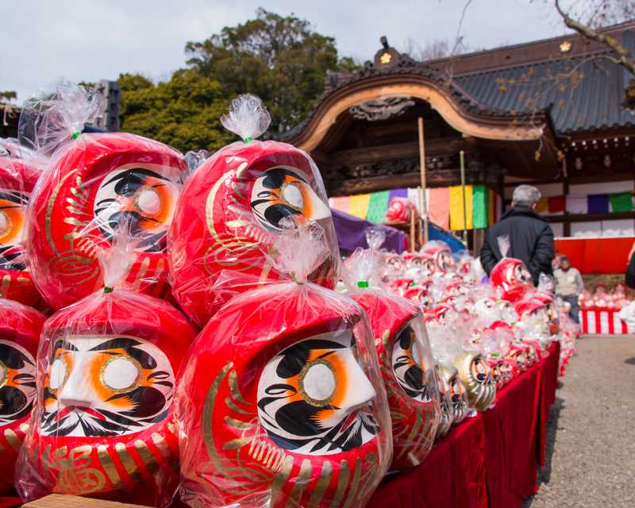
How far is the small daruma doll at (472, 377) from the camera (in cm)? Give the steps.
Edges: (467, 351), (487, 409)
Actual size ≈ 26.0 cm
Size in pixels = √((487 - 467)² + (409 - 351)²) = 61 px
Focal length ≈ 490 px
Depth = focal length · actual size / size in pixels = 490 · 26.0 / 61 = 208.9 cm
